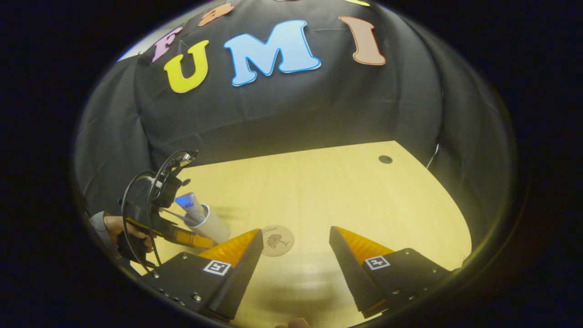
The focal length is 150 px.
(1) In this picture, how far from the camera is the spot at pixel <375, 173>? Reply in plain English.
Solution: Close to 41.0 centimetres.
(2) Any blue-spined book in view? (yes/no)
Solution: no
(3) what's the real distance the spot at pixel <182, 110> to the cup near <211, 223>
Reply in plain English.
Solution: Estimated: 67.5 centimetres.
